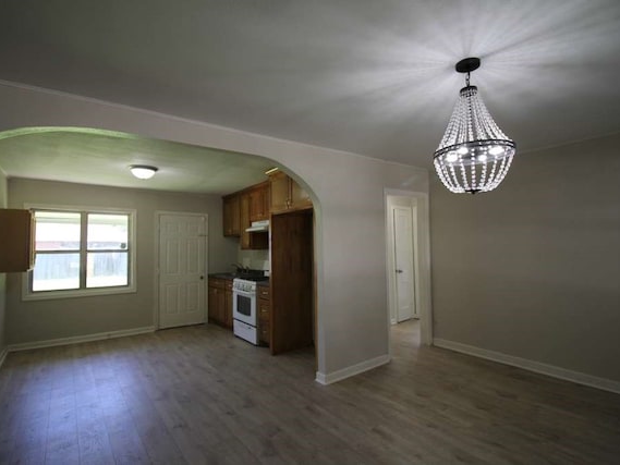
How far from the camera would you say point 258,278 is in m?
4.96

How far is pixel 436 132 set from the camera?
2952 mm

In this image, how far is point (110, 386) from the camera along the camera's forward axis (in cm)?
341

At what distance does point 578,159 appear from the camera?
329 centimetres

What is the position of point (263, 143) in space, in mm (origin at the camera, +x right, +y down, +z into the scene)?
(-438, -838, 2994)

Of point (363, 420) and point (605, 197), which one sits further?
point (605, 197)

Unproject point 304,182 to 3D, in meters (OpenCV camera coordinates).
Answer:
(-0.05, -0.52, 3.29)

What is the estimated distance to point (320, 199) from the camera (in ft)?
11.1

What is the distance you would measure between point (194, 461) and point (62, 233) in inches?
180

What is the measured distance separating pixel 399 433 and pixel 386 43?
8.67ft

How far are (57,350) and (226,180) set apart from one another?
3.48m

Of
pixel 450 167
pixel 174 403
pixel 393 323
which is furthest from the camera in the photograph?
pixel 393 323

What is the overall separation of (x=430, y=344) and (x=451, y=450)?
2390 millimetres

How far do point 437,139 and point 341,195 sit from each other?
3.69ft

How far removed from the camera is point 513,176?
3713 mm

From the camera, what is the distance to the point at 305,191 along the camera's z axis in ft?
11.4

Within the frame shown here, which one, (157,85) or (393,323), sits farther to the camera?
(393,323)

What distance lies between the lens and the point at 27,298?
475 cm

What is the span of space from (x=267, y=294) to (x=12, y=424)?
2.70 metres

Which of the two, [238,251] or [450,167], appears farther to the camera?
[238,251]

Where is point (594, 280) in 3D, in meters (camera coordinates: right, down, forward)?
(2.84, 0.48, 3.16)

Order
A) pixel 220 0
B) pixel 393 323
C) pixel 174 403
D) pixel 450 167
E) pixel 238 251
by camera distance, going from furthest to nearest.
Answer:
1. pixel 238 251
2. pixel 393 323
3. pixel 174 403
4. pixel 450 167
5. pixel 220 0

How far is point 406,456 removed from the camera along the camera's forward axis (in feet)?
7.09
